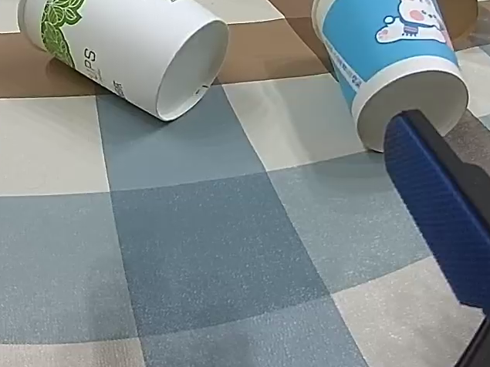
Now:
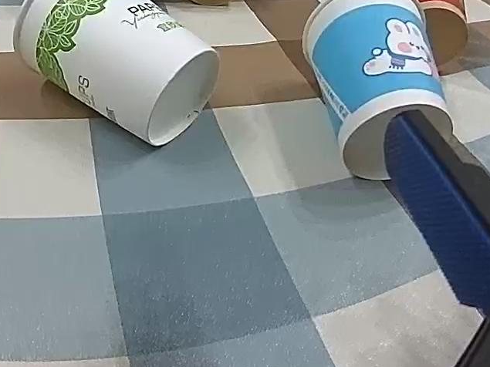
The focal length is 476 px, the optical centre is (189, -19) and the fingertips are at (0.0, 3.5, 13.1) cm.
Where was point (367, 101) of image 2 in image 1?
[381, 70]
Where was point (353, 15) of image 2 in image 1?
out of view
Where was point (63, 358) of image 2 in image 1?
[70, 341]
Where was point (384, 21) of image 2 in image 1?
out of view
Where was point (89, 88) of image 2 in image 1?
[95, 61]
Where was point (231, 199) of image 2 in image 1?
[243, 173]
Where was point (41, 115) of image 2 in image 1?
[47, 92]
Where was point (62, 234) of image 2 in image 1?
[68, 211]
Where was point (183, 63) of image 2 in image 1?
[191, 33]
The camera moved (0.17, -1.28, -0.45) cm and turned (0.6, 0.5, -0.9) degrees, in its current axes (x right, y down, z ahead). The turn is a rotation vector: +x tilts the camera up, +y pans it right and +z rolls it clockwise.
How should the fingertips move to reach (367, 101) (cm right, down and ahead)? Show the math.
Match in image 1: (381, 70)
Lens distortion: too large to triangulate
Depth ~ 21.1 cm
Right of the camera ~ 8.5 cm
Down from the camera ~ 5.8 cm
Offset = (right, down, depth) - fingertips = (8.5, 5.8, 21.1) - (0.0, 3.5, 13.1) = (8.5, 2.3, 8.0) cm
Would the fingertips close on that exact spot? no
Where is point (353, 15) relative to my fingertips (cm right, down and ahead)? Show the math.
Match in image 1: out of view, so can't triangulate
Depth ~ 25.2 cm
Right of the camera ~ 9.1 cm
Down from the camera ~ 1.9 cm
Offset = (right, down, depth) - fingertips = (9.1, 1.9, 25.2) - (0.0, 3.5, 13.1) = (9.1, -1.6, 12.1) cm
Would the fingertips close on that exact spot? no
